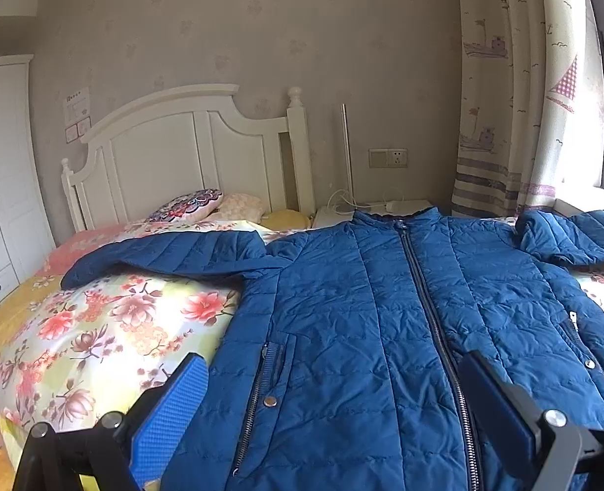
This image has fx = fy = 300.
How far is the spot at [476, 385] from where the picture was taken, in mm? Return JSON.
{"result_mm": 85}
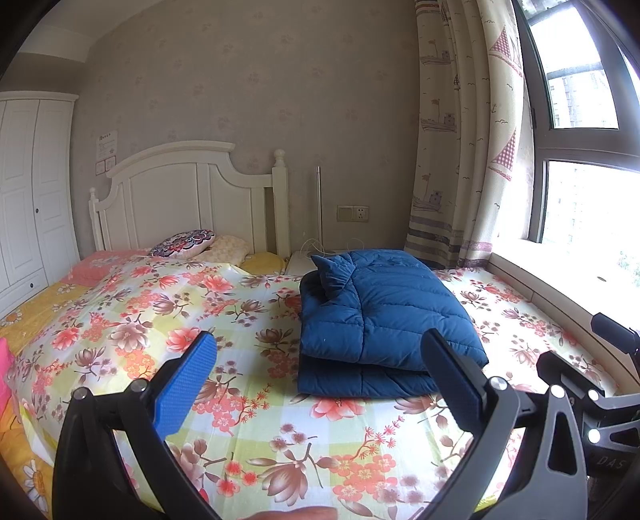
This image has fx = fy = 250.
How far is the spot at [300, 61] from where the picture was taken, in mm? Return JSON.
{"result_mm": 1016}
